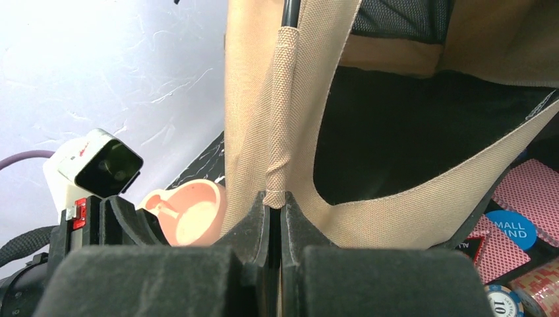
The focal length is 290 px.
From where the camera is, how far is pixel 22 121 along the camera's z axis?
1.530 feet

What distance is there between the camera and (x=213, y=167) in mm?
615

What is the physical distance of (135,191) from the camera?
636mm

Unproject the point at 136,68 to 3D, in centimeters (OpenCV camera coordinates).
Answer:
(-28.4, -18.4, 56.1)

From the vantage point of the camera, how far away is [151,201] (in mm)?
539

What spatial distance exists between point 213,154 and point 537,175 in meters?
0.551

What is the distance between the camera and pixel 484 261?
29.9 centimetres

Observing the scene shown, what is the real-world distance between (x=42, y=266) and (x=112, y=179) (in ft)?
0.225

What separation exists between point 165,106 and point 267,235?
60.7 centimetres

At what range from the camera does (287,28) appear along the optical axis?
10.4cm

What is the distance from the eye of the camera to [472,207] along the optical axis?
0.544 ft

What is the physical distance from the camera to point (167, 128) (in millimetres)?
643

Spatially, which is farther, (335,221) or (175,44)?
(175,44)

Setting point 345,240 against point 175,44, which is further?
point 175,44

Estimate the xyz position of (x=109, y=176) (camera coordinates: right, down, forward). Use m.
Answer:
(-0.129, 0.011, 0.213)

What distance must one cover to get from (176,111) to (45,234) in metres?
0.486

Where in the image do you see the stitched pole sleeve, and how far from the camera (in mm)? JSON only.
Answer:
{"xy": [279, 119], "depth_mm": 107}

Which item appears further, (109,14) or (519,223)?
(109,14)
